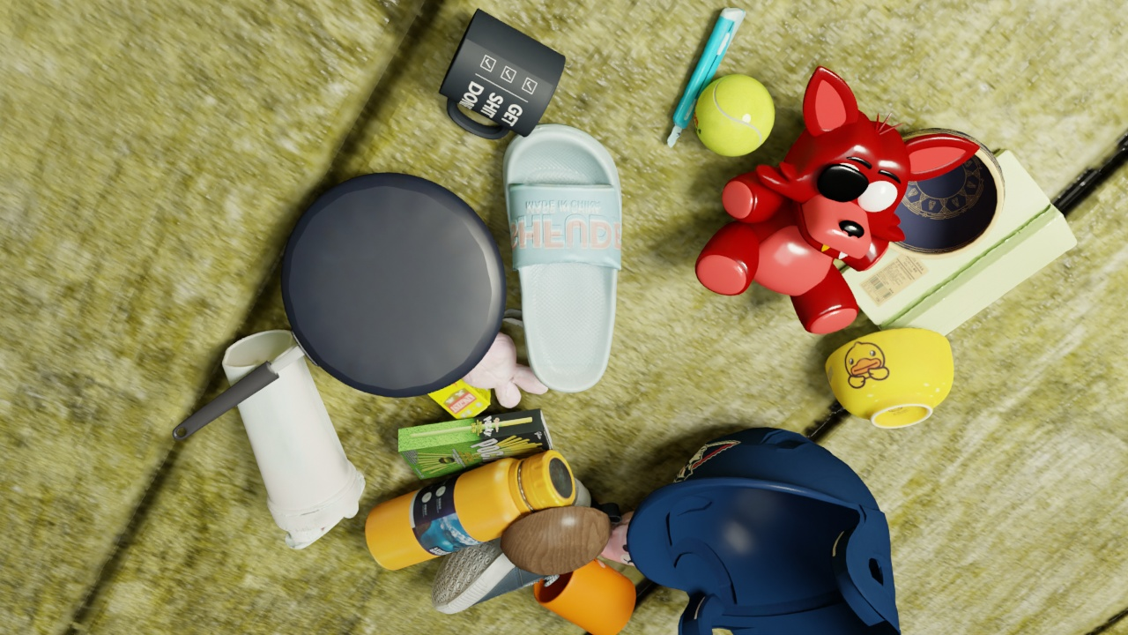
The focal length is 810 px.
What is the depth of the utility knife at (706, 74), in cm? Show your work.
Edge pixels: (736, 7), (667, 143)
True size across the line of sight ≈ 12.7 cm
Size in the image = √((736 - 667)² + (143 - 7)²) = 153 px
Distance = focal length × true size / size in the image = 810 × 12.7 / 153 = 67.2 cm
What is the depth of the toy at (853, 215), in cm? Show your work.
Edge pixels: (848, 86), (703, 286)
True size across the line of sight ≈ 20.5 cm
Size in the image = √((848 - 703)² + (286 - 86)²) = 247 px
Distance = focal length × true size / size in the image = 810 × 20.5 / 247 = 67.2 cm
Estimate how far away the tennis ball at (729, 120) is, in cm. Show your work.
Edge pixels: (734, 73), (734, 156)
True size across the line of sight ≈ 6.8 cm
Size in the image = 156 - 73 = 83 px
Distance = focal length × true size / size in the image = 810 × 6.8 / 83 = 66.4 cm
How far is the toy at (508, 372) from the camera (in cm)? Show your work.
Edge pixels: (490, 347), (546, 392)
True size across the line of sight ≈ 7.2 cm
Size in the image = √((546 - 490)² + (392 - 347)²) = 72 px
Distance = focal length × true size / size in the image = 810 × 7.2 / 72 = 81.0 cm
